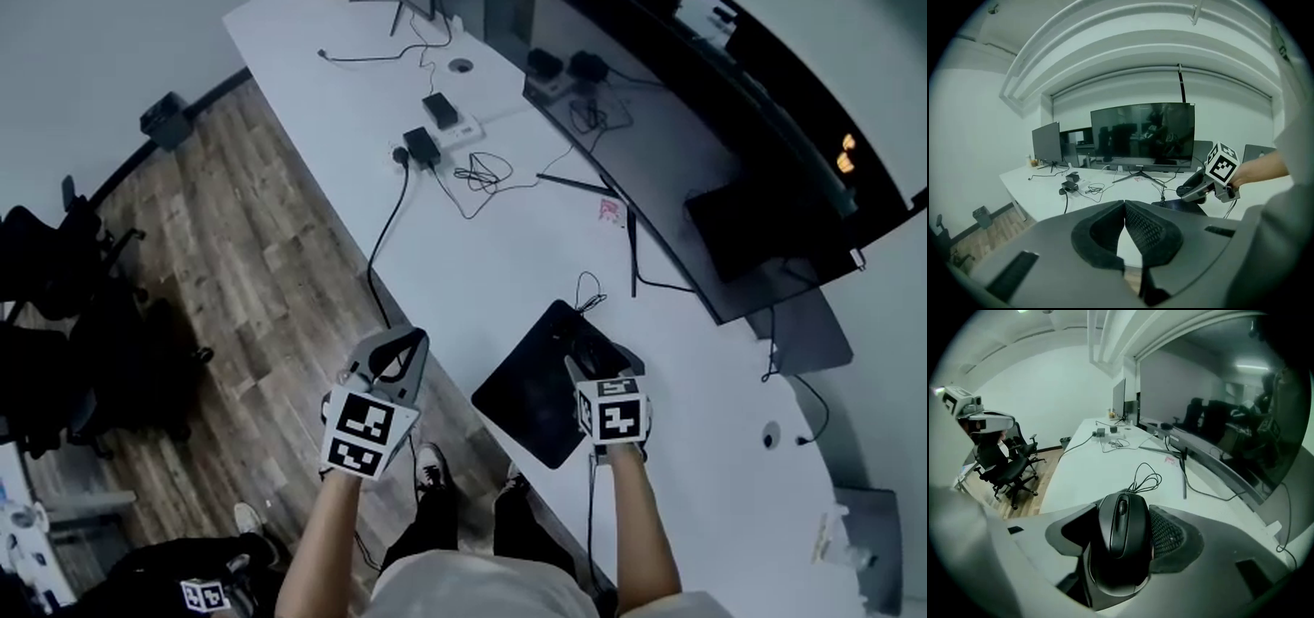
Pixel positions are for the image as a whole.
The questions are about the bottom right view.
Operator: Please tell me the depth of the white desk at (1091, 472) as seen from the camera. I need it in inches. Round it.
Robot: It's 13 in away.
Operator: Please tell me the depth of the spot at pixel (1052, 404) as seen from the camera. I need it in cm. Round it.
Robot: It's roughly 165 cm from the lens.
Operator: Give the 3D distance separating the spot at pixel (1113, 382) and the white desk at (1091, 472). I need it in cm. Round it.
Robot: Best guess: 225 cm.
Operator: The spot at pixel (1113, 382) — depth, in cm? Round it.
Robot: The camera is 166 cm from the spot at pixel (1113, 382).
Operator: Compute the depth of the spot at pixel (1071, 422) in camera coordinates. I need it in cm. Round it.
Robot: That's 202 cm.
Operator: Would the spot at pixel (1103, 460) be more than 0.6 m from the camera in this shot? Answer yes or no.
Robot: No.
